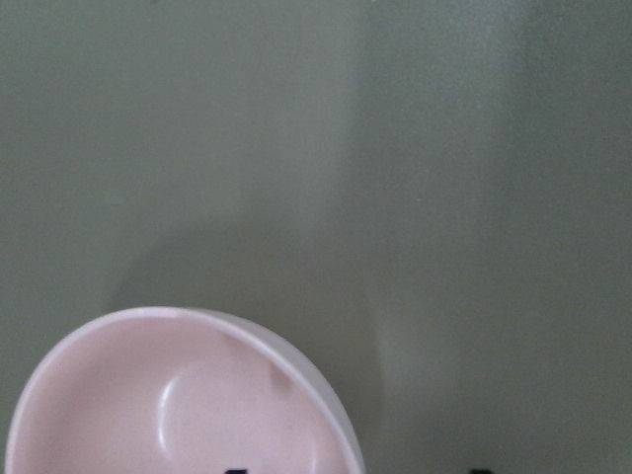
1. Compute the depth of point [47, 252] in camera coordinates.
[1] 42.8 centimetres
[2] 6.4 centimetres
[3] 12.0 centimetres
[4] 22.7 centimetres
4
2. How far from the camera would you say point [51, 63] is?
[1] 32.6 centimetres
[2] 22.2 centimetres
2
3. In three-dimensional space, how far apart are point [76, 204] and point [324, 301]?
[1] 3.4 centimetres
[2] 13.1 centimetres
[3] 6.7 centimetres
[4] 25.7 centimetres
2
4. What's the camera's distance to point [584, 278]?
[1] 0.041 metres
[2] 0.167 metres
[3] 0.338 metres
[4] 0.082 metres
2
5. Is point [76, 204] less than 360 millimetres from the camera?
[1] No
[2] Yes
2
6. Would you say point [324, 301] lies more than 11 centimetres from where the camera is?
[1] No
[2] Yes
2
